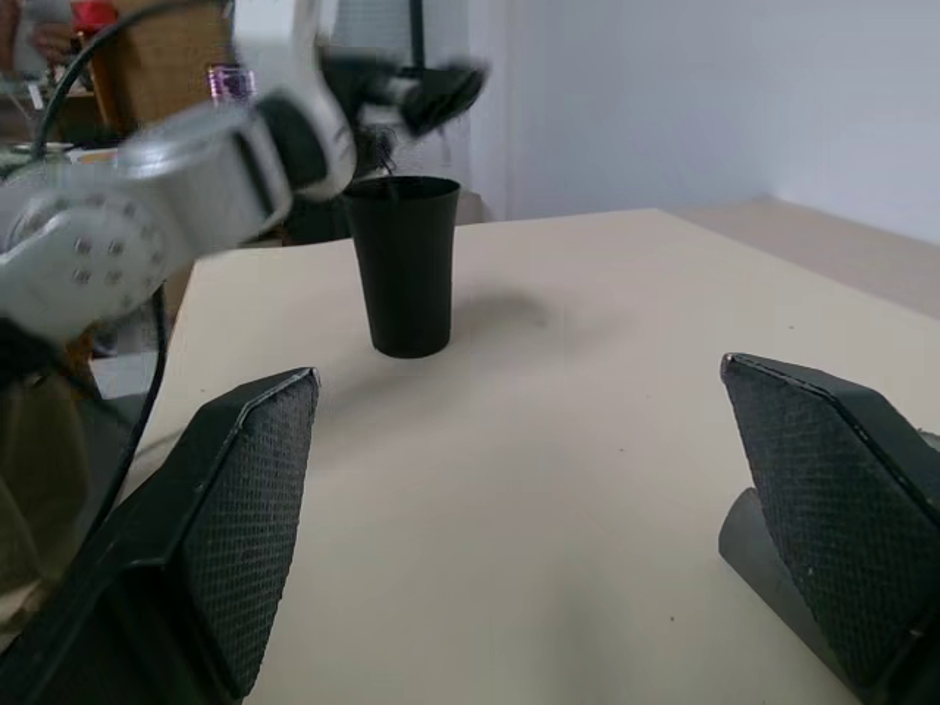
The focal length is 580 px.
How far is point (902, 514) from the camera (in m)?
0.061
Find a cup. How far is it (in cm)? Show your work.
Pixel: (403, 266)
Edges: (359, 267), (451, 267)
Span in pixels = 451 − 359 = 92 px
True span ≈ 5.8 cm
Depth = focal length × true span / span in pixels = 580 × 5.8 / 92 = 36.6 cm
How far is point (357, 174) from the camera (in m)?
0.335
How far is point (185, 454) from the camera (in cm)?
6.6
